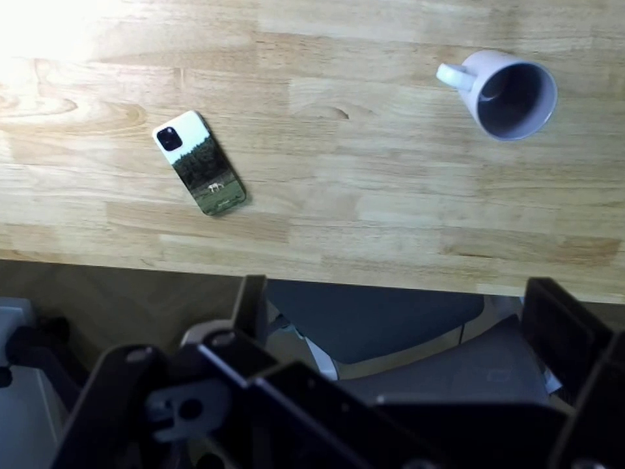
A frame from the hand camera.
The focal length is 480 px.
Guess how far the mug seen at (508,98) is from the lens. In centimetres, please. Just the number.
59.8
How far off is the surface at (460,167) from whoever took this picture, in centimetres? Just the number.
68.2
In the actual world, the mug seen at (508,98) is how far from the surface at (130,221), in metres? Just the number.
0.567
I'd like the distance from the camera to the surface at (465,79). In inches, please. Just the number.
20.5
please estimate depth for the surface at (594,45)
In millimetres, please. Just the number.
596
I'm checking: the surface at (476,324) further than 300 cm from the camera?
Nope
